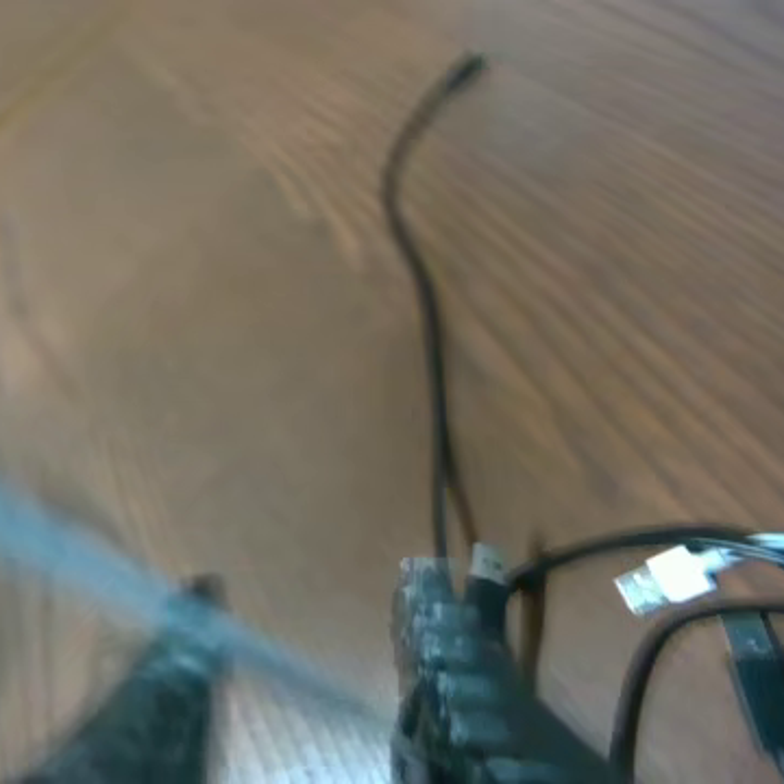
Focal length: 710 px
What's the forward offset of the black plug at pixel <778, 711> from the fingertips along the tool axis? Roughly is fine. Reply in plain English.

Along the tool axis, the black plug at pixel <778, 711> sits beyond the tool tip by 8 cm.

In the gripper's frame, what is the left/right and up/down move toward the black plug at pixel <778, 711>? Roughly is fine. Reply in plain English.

In the end effector's frame, pointing the fingers straight at the black plug at pixel <778, 711> calls for a shift of 14 cm to the right and 10 cm down.

